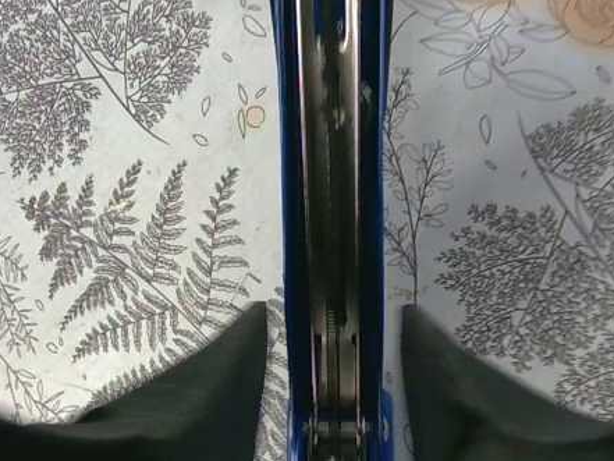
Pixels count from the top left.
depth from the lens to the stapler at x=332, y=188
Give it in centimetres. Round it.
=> About 11 cm.
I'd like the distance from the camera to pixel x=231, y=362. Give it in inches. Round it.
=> About 4 in.
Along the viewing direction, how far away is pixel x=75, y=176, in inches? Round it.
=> About 8 in.
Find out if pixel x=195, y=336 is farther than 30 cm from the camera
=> No.
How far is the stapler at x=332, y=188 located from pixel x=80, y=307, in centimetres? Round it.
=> About 14 cm.
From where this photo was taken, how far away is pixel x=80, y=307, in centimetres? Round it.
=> About 20 cm.
